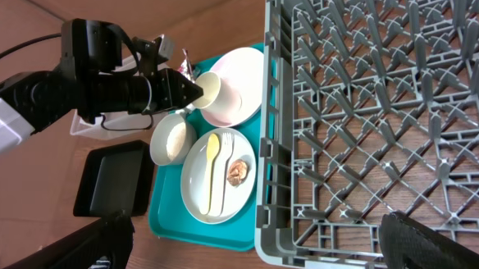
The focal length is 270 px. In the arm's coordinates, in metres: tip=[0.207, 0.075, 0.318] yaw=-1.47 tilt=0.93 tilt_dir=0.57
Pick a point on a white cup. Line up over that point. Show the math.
White cup: pixel (221, 101)
Spot straight below the gripper: (380, 229)
Gap right in the image ≈ -0.239 m
Gap up in the image ≈ 0.223 m
Image right, in the arm's axes = (cos(yaw), sin(yaw)) = (cos(-1.47), sin(-1.47)) = (0.101, -0.995)
Image up, in the arm's axes = (-sin(yaw), cos(yaw)) = (0.995, 0.101)
Move = gap right × image right + gap up × image up = -0.239 × (0.101, -0.995) + 0.223 × (0.995, 0.101) = (0.198, 0.260) m
Goal = tip + move = (0.207, 0.075) + (0.198, 0.260) = (0.405, 0.335) m
Distance to move = √(0.198² + 0.260²) = 0.327 m
Already lined up (within 0.02 m)? 0.327 ≥ 0.02, so no
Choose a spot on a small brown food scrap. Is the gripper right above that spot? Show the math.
Small brown food scrap: pixel (237, 172)
Spot straight below the gripper: (380, 229)
Gap right in the image ≈ -0.229 m
Gap up in the image ≈ 0.095 m
Image right, in the arm's axes = (cos(yaw), sin(yaw)) = (cos(-1.47), sin(-1.47)) = (0.101, -0.995)
Image up, in the arm's axes = (-sin(yaw), cos(yaw)) = (0.995, 0.101)
Move = gap right × image right + gap up × image up = -0.229 × (0.101, -0.995) + 0.095 × (0.995, 0.101) = (0.071, 0.237) m
Goal = tip + move = (0.207, 0.075) + (0.071, 0.237) = (0.278, 0.312) m
Distance to move = √(0.071² + 0.237²) = 0.247 m
Lined up (within 0.02 m)? 0.247 ≥ 0.02, so no
